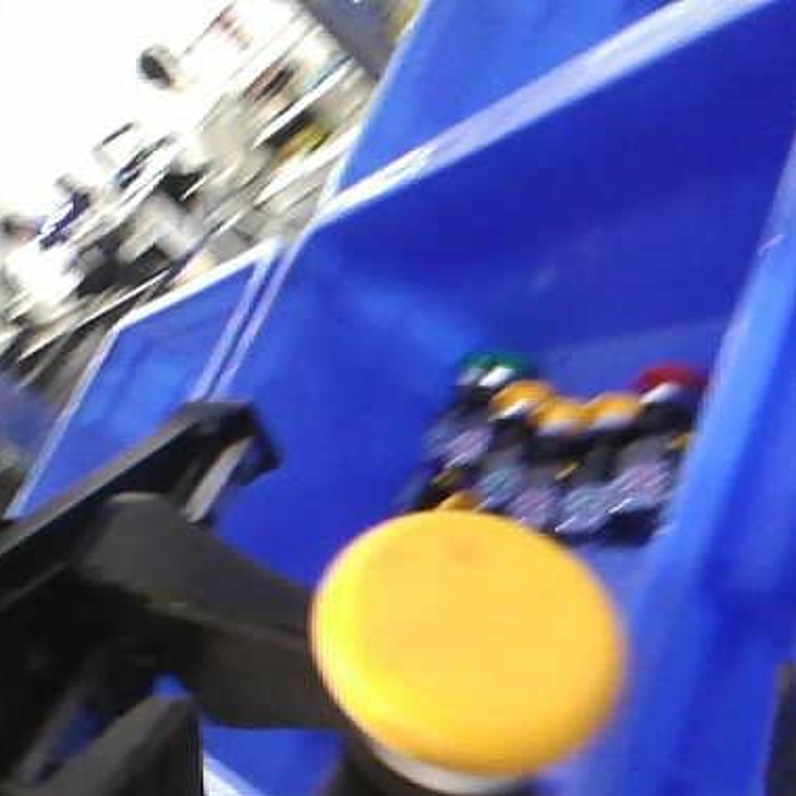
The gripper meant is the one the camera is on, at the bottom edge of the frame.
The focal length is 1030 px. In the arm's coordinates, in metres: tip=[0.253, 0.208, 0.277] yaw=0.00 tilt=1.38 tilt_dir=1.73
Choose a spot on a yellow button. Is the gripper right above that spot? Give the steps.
Yellow button: at (468, 644)
Spot straight below the gripper: (491, 762)
Offset right in the image: about 0.003 m
Offset up in the image: about 0.012 m
Image right, in the arm's axes = (cos(yaw), sin(yaw)) = (cos(0.00), sin(0.00)) = (1.000, 0.000)
Image up, in the arm's axes = (-sin(yaw), cos(yaw)) = (0.000, 1.000)
Move = offset right * image right + offset up * image up = 0.003 * (1.000, 0.000) + 0.012 * (0.000, 1.000) = (0.003, 0.012) m
Target = tip + move = (0.253, 0.208) + (0.003, 0.012) = (0.256, 0.220) m
Distance to move = sqrt(0.003^2 + 0.012^2) = 0.012 m
Lined up (within 0.02 m)? 0.012 < 0.02, so yes
